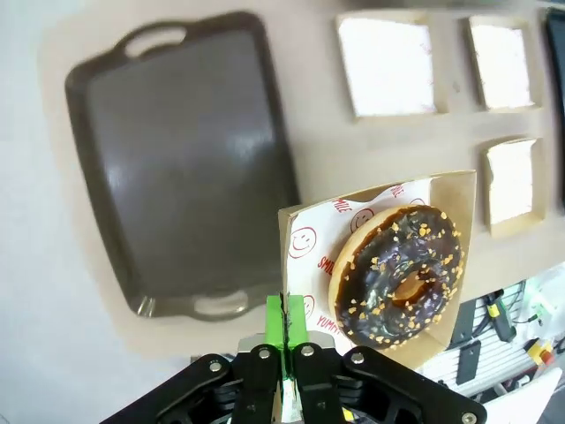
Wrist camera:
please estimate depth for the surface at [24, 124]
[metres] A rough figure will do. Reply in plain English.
Roughly 0.38 m.
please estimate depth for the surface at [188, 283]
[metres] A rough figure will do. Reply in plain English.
Roughly 0.45 m.
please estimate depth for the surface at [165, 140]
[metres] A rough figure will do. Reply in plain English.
Roughly 0.39 m.
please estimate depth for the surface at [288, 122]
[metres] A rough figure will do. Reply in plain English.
Roughly 0.39 m.
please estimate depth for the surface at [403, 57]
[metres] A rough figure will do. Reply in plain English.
Roughly 0.37 m.
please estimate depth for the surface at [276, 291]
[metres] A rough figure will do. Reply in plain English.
Roughly 0.45 m.
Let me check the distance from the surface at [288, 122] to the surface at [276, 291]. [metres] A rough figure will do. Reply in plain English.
Around 0.23 m.
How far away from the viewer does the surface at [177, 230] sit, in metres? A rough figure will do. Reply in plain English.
About 0.43 m.
